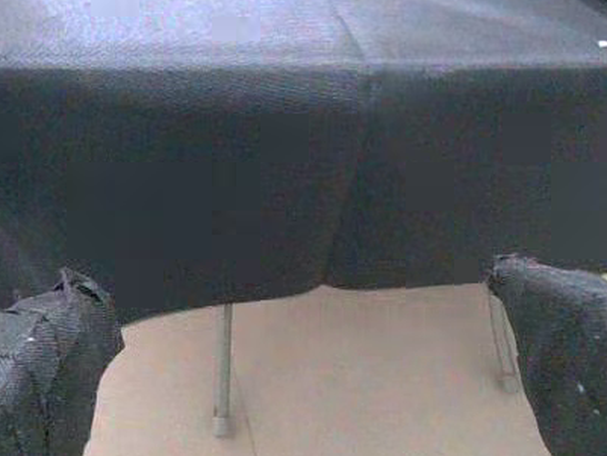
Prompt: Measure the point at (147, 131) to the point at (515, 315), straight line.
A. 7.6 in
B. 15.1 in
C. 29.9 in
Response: A

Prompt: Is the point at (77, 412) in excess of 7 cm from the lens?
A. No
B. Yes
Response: B

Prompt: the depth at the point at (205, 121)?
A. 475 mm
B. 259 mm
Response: B

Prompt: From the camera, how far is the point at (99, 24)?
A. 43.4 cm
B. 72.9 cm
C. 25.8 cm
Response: C

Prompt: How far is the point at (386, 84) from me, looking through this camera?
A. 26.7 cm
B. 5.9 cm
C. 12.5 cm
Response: A

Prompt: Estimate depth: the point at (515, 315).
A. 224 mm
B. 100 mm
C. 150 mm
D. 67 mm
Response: B

